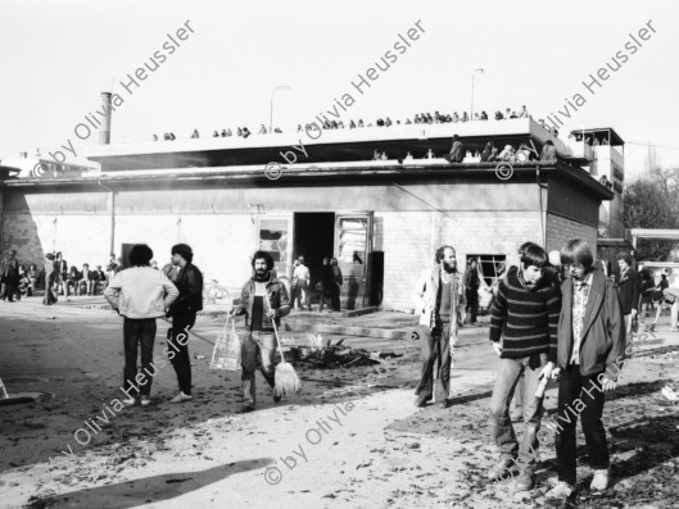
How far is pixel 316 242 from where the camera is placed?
1027 inches

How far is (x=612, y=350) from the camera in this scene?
4606 millimetres

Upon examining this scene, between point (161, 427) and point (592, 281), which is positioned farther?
point (161, 427)

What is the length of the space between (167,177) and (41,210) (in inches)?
306

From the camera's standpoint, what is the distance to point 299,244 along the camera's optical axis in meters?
24.6

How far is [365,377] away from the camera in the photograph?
32.2 ft

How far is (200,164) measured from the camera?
4183 centimetres

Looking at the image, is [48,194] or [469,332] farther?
[48,194]

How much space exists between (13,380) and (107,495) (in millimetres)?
4967

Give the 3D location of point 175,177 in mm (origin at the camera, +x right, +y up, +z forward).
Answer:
(-6649, 3118, 25390)

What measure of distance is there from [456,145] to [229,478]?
18.0 m

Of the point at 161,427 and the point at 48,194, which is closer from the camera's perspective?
the point at 161,427

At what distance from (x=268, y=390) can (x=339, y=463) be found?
334cm

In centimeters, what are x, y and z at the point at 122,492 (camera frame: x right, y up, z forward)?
(-167, -184, 484)

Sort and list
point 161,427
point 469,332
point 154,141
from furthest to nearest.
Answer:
1. point 154,141
2. point 469,332
3. point 161,427

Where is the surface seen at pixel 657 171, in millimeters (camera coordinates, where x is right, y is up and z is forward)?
(31734, 8316, 61955)

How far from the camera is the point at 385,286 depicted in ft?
72.2

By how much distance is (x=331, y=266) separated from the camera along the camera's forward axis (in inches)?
864

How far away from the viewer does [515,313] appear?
17.2 ft

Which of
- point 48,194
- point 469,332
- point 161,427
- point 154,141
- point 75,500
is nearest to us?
point 75,500

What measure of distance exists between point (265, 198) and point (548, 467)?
19724 millimetres

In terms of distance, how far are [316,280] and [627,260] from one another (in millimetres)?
16666

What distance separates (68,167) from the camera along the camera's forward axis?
54.0m
